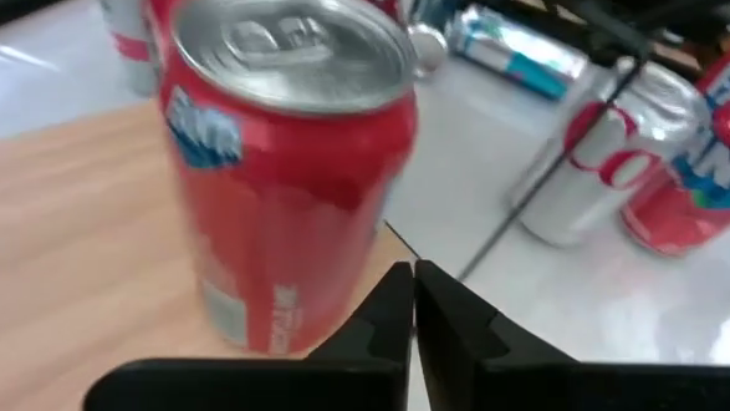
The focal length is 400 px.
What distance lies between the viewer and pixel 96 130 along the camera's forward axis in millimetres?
214

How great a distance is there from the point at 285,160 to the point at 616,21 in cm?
56.9

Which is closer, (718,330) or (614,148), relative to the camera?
(614,148)

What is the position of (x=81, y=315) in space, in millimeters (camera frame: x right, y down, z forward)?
(-106, 41, 151)

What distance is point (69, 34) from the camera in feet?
1.084

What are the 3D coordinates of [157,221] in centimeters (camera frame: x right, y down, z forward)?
(-9.6, 0.7, 18.7)

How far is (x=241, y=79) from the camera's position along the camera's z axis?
81 millimetres

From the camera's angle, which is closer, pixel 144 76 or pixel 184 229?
pixel 184 229

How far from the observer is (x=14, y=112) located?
0.267m

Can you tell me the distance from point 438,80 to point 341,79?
1.132 feet

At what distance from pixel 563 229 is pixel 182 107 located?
0.264 m

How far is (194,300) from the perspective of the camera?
0.537 feet

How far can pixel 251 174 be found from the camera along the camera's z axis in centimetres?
8.5

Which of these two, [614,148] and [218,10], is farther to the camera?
[614,148]

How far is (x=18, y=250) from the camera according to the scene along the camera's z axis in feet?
0.535

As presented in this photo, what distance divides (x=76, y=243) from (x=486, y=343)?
177 millimetres

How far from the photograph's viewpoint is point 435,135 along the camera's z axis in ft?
1.151
